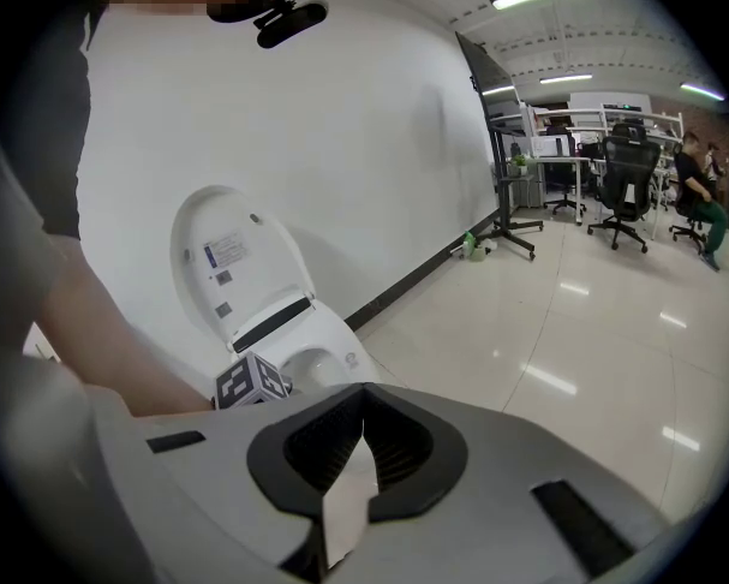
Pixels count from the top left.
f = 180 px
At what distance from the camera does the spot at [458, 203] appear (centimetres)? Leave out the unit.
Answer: 151.5
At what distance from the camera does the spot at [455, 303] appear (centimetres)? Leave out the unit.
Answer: 112.8
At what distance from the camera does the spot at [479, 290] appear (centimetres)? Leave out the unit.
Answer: 114.5
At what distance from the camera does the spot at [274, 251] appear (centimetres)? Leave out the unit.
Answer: 63.3
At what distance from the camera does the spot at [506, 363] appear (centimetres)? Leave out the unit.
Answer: 67.7
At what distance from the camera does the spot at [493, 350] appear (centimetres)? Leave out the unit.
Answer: 76.1
